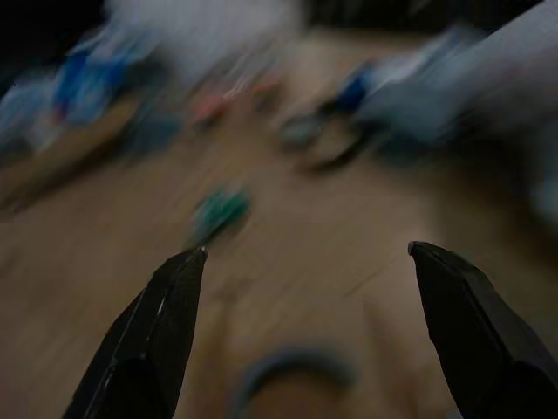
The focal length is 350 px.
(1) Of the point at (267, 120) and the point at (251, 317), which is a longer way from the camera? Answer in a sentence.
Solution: Depth comparison of the point at (267, 120) and the point at (251, 317): the farther is the point at (267, 120).
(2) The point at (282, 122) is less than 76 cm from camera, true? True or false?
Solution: True.
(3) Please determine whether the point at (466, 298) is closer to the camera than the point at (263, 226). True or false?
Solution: True.
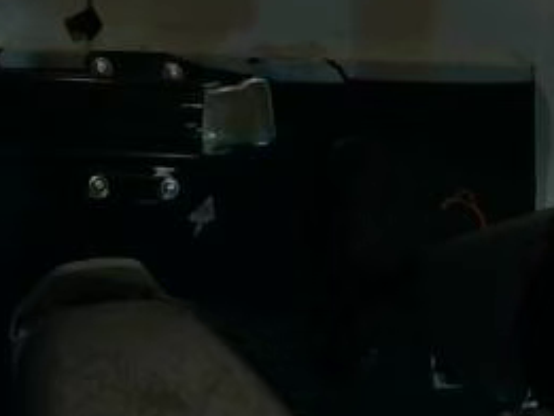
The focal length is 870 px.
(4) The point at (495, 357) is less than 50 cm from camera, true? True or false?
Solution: True.
